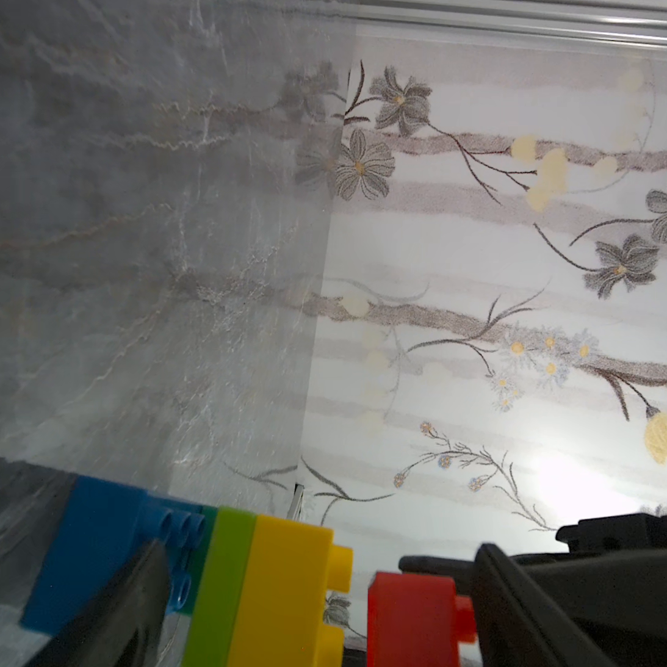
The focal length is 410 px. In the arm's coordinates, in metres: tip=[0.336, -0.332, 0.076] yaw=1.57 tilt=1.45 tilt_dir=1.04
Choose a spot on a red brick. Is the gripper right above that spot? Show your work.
Red brick: at (408, 642)
Where the gripper would land: (288, 559)
Error right in the image ≈ -0.011 m, after correcting for the viewing angle (in raw pixels, the point is right of the landing spot)
Error up in the image ≈ -0.012 m
Image right, in the arm's axes = (cos(yaw), sin(yaw)) = (cos(1.57), sin(1.57)) = (0.001, 1.000)
Image up, in the arm's axes = (-sin(yaw), cos(yaw)) = (-1.000, 0.001)
Move = error right · image right + error up · image up = -0.011 · (0.001, 1.000) + (-0.012) · (-1.000, 0.001) = (0.012, -0.011) m
Goal = tip + move = (0.336, -0.332) + (0.012, -0.011) = (0.348, -0.343) m
Length of the move = √(0.012² + (-0.011)²) = 0.016 m
Lined up (within 0.02 m)? 0.016 < 0.02, so yes
